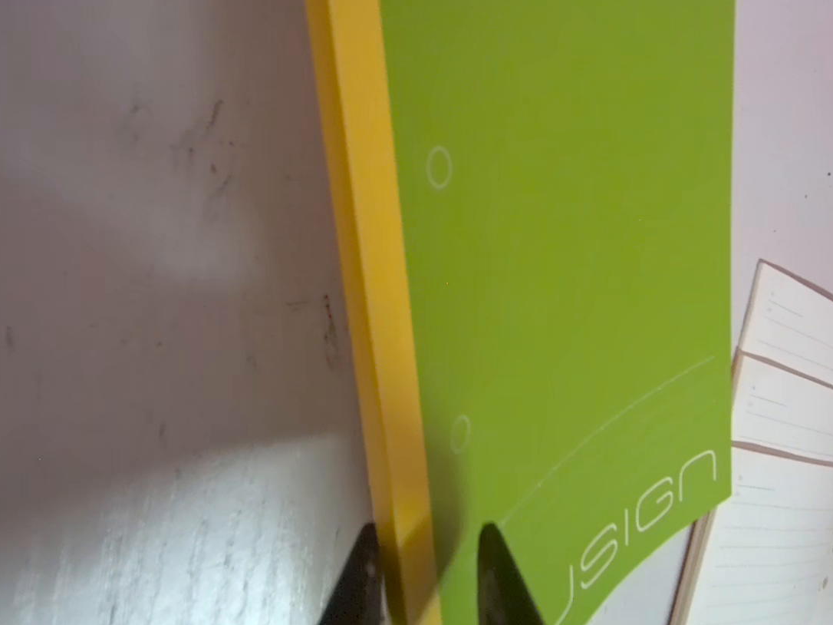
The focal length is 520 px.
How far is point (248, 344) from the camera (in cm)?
10.2
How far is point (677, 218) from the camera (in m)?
0.160
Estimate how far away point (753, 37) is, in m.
0.199
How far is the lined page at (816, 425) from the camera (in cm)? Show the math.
Real span ≈ 3.8 cm
Edges: (805, 456), (832, 388)
Apparent span = √((832 - 805)² + (456 - 388)²) = 73 px
Distance = focal length × real span / apparent span = 520 × 3.8 / 73 = 27.1 cm
